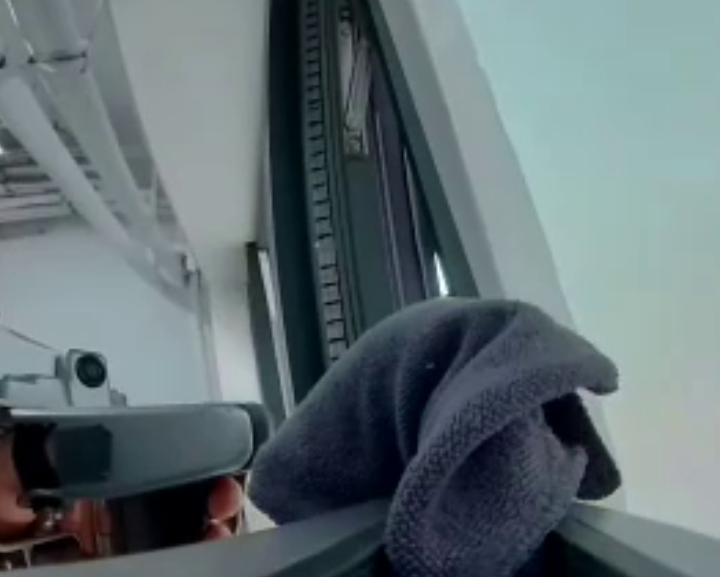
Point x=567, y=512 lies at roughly 0.080 meters from the camera.
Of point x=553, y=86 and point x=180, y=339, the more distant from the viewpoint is point x=180, y=339.
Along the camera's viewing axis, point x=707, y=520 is 0.198 meters out.
